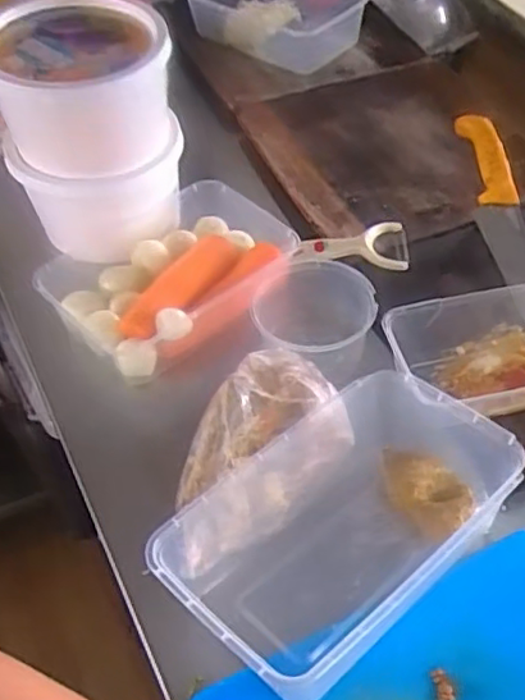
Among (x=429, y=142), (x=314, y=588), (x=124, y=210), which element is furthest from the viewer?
(x=429, y=142)

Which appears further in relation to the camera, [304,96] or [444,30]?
[444,30]

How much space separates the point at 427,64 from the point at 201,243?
1.548 feet

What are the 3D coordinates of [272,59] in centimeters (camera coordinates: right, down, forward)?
(1.7, -40.4, 110.0)

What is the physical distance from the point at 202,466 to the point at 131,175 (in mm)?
299

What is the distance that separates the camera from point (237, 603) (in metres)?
0.556

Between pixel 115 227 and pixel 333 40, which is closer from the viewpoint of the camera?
pixel 115 227

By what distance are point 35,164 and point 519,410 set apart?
19.81 inches

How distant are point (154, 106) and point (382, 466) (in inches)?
15.41

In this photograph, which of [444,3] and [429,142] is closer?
[429,142]

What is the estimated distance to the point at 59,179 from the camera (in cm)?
75.1

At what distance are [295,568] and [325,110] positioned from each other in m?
0.613

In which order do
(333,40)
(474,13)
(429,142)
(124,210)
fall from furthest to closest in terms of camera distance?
(474,13)
(333,40)
(429,142)
(124,210)

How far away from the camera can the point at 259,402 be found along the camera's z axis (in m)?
0.623

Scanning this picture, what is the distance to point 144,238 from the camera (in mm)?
786

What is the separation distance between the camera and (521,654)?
0.503 m

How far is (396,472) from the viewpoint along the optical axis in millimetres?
600

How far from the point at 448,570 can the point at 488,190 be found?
1.503 ft

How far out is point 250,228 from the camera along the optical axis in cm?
81.9

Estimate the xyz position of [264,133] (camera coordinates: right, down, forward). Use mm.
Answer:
(5, -254, 923)

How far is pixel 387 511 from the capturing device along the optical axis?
23.27 inches

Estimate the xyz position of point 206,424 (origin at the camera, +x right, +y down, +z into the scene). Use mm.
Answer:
(-47, 64, 635)

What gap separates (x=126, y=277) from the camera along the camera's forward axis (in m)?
0.789
